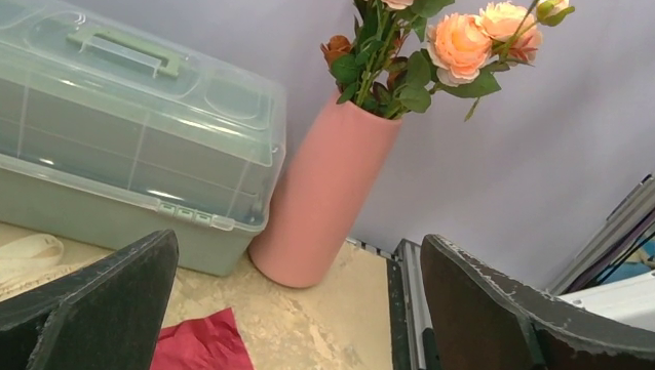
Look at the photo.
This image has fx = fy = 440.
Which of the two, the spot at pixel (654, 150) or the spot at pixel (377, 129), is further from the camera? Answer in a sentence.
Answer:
The spot at pixel (654, 150) is more distant.
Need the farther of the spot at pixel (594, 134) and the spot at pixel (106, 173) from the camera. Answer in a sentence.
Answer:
The spot at pixel (594, 134) is the farther one.
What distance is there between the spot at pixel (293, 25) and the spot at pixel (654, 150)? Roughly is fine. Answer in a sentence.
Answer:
I get 0.61 meters.
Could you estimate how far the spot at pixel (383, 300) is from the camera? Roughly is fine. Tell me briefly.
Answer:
Depth: 0.68 meters.
